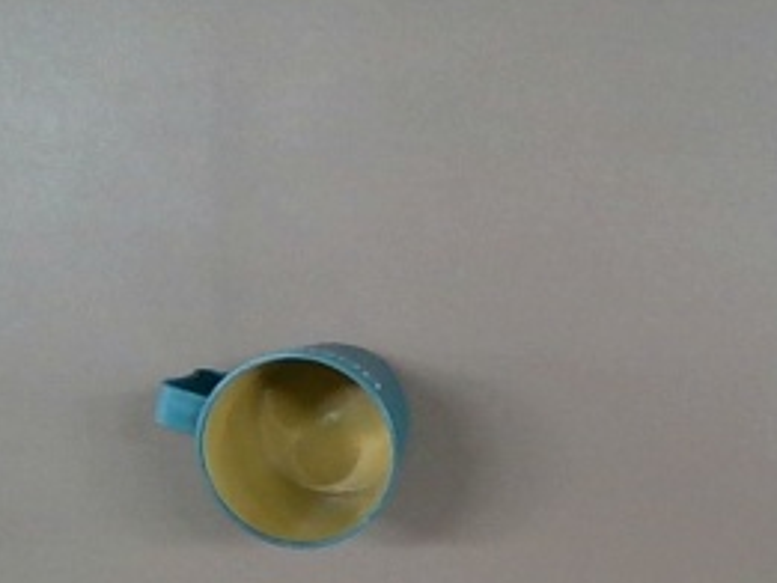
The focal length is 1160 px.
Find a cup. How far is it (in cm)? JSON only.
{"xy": [299, 444], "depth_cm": 55.8}
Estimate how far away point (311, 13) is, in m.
0.533
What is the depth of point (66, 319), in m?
0.561
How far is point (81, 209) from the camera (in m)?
0.552
